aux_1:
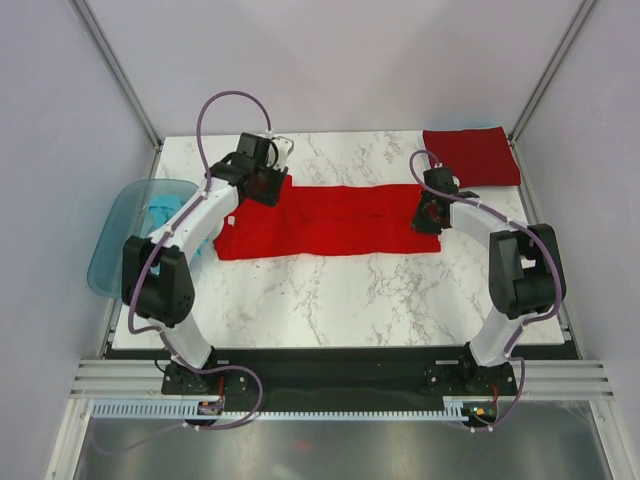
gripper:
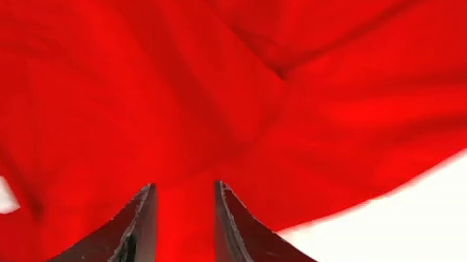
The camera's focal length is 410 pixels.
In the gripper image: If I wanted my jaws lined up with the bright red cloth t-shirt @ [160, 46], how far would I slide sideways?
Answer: 0.015 metres to the left
